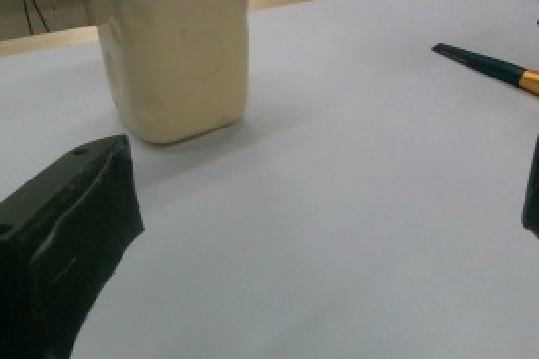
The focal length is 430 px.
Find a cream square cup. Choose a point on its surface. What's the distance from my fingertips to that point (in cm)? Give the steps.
Where the fingertips would meet: pixel (324, 151), depth: about 11.4 cm
Cream square cup: pixel (171, 22), depth: about 23.6 cm
Forward = object depth - fingertip depth = 23.6 - 11.4 = 12.2 cm
Right of the fingertips: about -7.5 cm
Down from the fingertips: about -6.4 cm
Distance = sqrt(forward^2 + right^2 + down^2) = sqrt(12.2^2 + (-7.5)^2 + (-6.4)^2) = 15.7 cm
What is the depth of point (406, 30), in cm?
48.6
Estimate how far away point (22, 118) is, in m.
0.30
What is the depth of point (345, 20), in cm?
50.5
